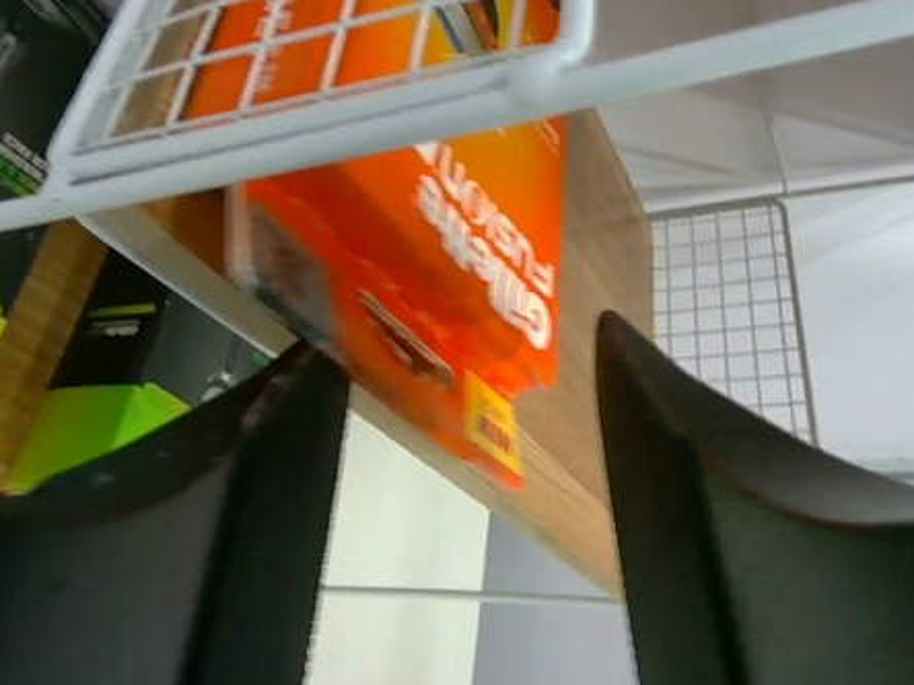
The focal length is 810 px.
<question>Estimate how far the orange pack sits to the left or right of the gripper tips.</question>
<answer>0.009 metres to the left to line up with the orange pack.</answer>
